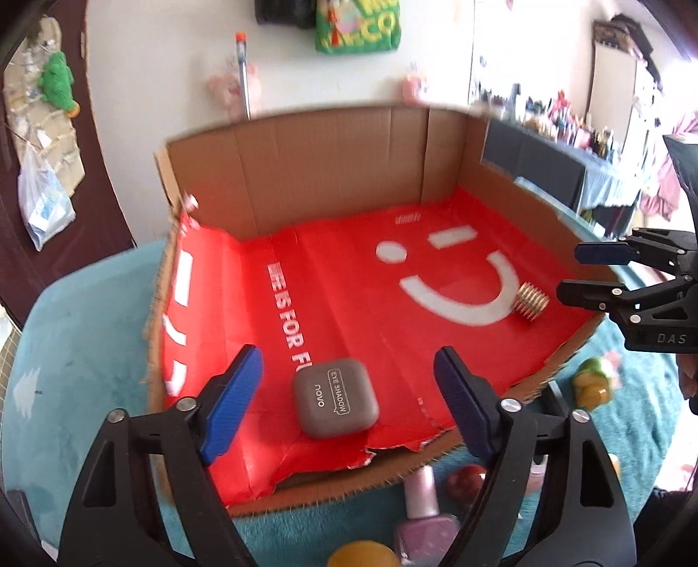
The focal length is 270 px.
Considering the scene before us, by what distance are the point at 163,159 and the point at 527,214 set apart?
37.5 cm

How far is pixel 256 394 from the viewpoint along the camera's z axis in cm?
16.2

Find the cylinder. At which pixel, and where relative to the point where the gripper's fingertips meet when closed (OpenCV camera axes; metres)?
[530, 302], offset (0.163, -0.014, 0.066)

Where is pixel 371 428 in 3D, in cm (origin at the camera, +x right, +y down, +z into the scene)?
(1.5, 9.3, 14.7)

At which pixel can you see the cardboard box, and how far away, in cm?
(332, 166), 27.0 cm

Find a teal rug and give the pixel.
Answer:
(83, 332)

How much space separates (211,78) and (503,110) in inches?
53.82

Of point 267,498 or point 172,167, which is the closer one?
point 267,498

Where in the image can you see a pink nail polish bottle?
(423, 510)

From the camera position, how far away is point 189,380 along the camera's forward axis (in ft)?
0.46

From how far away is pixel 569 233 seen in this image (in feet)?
0.65

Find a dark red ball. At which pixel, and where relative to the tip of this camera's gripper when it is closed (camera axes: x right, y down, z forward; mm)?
(467,482), offset (67, 79, -24)

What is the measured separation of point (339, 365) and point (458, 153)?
30.6 centimetres

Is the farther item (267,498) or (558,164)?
(558,164)

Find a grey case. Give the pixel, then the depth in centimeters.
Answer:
[335, 398], 14.8 centimeters

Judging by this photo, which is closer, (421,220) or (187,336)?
(187,336)

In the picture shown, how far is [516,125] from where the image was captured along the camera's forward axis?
98.4 centimetres

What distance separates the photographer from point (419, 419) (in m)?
0.15

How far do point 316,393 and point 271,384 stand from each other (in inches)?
1.56

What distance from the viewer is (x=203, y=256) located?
0.23 m

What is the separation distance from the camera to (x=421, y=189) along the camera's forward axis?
13.00 inches

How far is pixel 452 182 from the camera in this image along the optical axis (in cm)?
33.9

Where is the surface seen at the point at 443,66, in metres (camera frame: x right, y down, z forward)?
(0.453, -0.985, 0.905)
